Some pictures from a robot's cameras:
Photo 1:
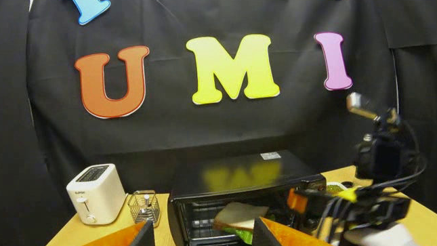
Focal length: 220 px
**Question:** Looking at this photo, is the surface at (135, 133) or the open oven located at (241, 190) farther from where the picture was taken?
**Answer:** That's the surface at (135, 133).

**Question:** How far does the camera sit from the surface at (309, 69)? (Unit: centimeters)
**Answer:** Approximately 80.7 centimetres.

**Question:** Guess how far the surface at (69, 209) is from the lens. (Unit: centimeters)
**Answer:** That's 76.9 centimetres.

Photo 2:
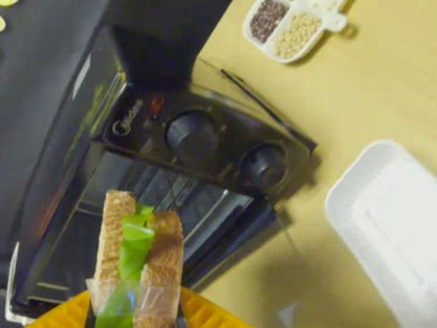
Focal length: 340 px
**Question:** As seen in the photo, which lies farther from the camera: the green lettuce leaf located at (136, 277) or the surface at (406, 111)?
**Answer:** That would be the surface at (406, 111).

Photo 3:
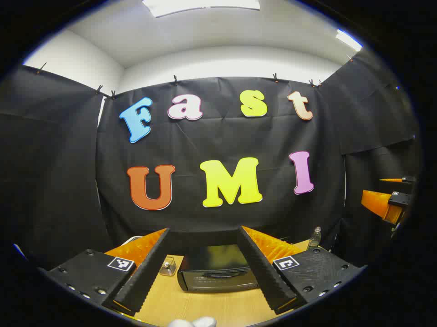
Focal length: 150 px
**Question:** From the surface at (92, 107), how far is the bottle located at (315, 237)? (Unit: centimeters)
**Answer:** 155.0 centimetres

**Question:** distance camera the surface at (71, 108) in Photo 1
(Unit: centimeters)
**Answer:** Roughly 70.9 centimetres from the viewpoint.

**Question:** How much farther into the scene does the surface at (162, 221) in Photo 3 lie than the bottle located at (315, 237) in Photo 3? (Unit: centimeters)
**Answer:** The gap is 26.8 centimetres.

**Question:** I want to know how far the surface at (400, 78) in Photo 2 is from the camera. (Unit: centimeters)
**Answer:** The depth is 24.9 centimetres.

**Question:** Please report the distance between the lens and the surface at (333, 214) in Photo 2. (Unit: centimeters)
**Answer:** That's 25.8 centimetres.

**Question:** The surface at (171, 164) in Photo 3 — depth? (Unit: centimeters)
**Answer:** The depth is 79.5 centimetres.

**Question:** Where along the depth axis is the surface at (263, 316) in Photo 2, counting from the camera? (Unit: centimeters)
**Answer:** 29.7 centimetres or so.

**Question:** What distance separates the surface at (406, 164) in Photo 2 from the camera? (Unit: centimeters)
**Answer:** About 21.5 centimetres from the camera.

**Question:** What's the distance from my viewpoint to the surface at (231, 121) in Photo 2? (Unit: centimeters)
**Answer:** Depth: 23.7 centimetres.

